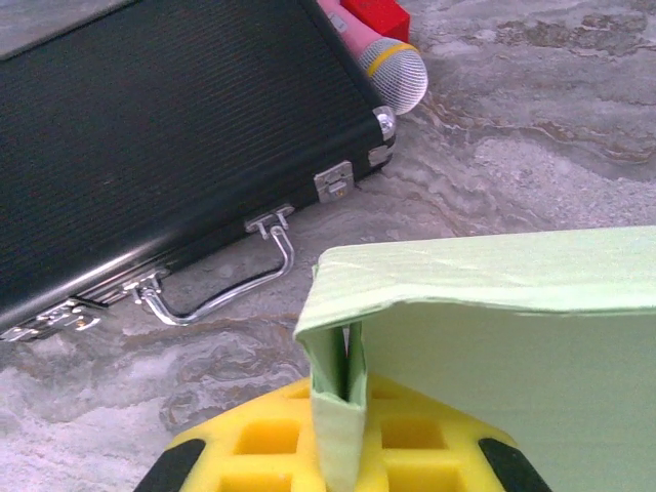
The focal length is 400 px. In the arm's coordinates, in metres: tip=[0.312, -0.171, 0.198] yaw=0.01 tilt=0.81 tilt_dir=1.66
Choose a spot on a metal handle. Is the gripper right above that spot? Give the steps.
Metal handle: pixel (220, 296)
Spot straight below the gripper: (361, 398)
Offset right in the image ≈ -0.096 m
Offset up in the image ≈ 0.066 m
Image right, in the arm's axes = (cos(yaw), sin(yaw)) = (cos(0.01), sin(0.01)) = (1.000, 0.010)
Image up, in the arm's axes = (-sin(yaw), cos(yaw)) = (-0.010, 1.000)
Move = offset right × image right + offset up × image up = -0.096 × (1.000, 0.010) + 0.066 × (-0.010, 1.000) = (-0.097, 0.065) m
Goal = tip + move = (0.312, -0.171) + (-0.097, 0.065) = (0.215, -0.106) m
Length of the move = √((-0.097)² + 0.065²) = 0.117 m
Lined up (within 0.02 m)? 0.117 ≥ 0.02, so no
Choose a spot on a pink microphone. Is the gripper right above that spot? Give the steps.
Pink microphone: pixel (395, 72)
Spot straight below the gripper: (361, 398)
Offset right in the image ≈ 0.029 m
Offset up in the image ≈ 0.215 m
Image right, in the arm's axes = (cos(yaw), sin(yaw)) = (cos(0.01), sin(0.01)) = (1.000, 0.010)
Image up, in the arm's axes = (-sin(yaw), cos(yaw)) = (-0.010, 1.000)
Move = offset right × image right + offset up × image up = 0.029 × (1.000, 0.010) + 0.215 × (-0.010, 1.000) = (0.027, 0.215) m
Goal = tip + move = (0.312, -0.171) + (0.027, 0.215) = (0.339, 0.044) m
Length of the move = √(0.027² + 0.215²) = 0.217 m
Lined up (within 0.02 m)? 0.217 ≥ 0.02, so no
